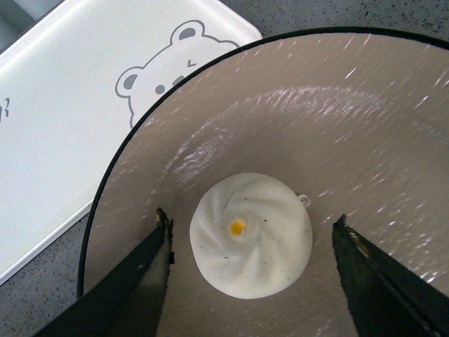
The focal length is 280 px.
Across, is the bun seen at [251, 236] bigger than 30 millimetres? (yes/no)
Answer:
yes
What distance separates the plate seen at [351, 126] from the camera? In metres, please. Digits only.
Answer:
0.15
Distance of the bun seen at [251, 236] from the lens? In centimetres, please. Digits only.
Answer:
12
